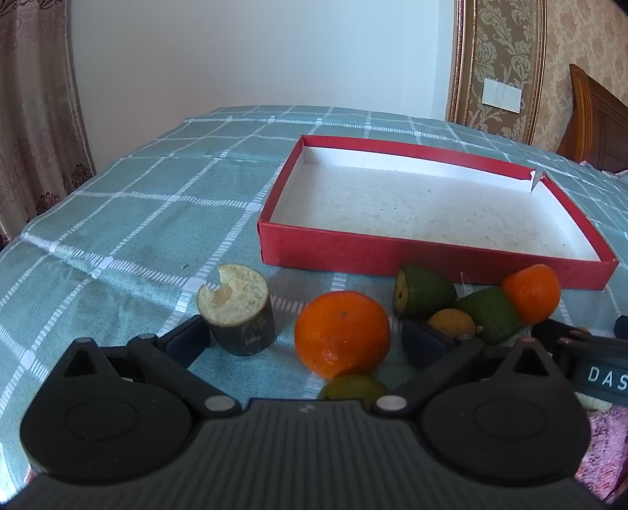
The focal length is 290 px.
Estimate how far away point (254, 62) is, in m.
0.719
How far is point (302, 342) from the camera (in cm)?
12.0
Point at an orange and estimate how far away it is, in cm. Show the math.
Location: (343, 330)
Endpoints: (294, 340), (389, 327)
Span in the image = √((389 − 294)² + (340 − 327)²) = 96 px
Real span ≈ 4.2 cm
Depth = focal length × real span ÷ span in the image = 290 × 4.2 ÷ 96 = 12.7 cm
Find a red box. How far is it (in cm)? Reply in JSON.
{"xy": [306, 246], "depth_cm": 17.4}
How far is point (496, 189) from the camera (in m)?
0.299
